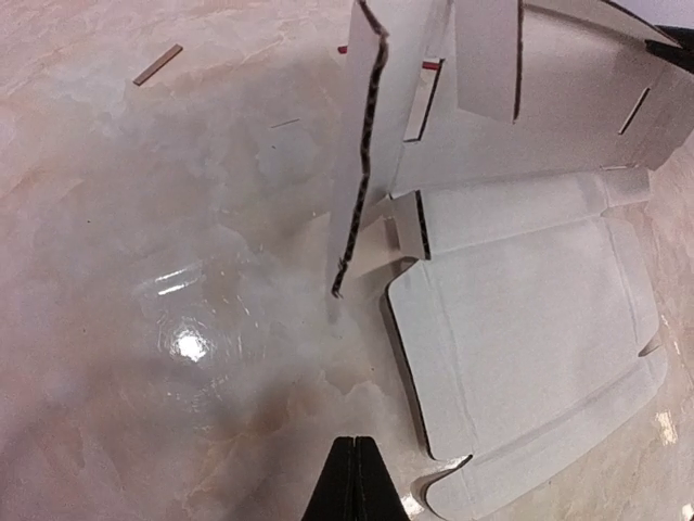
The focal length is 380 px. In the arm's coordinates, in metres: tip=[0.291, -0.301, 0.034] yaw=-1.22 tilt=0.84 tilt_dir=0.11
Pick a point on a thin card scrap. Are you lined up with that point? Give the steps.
Thin card scrap: pixel (158, 64)
Going straight down, the gripper lands at: (332, 441)
Offset right in the image ≈ -0.084 m
Offset up in the image ≈ 0.152 m
Image right, in the arm's axes = (cos(yaw), sin(yaw)) = (cos(-1.22), sin(-1.22)) = (0.344, -0.939)
Image up, in the arm's axes = (-sin(yaw), cos(yaw)) = (0.939, 0.344)
Move = offset right · image right + offset up · image up = -0.084 · (0.344, -0.939) + 0.152 · (0.939, 0.344) = (0.114, 0.131) m
New position = tip + move = (0.291, -0.301) + (0.114, 0.131) = (0.405, -0.170) m
Length of the move = √(0.114² + 0.131²) = 0.174 m
Lined up (within 0.02 m)? 0.174 ≥ 0.02, so no
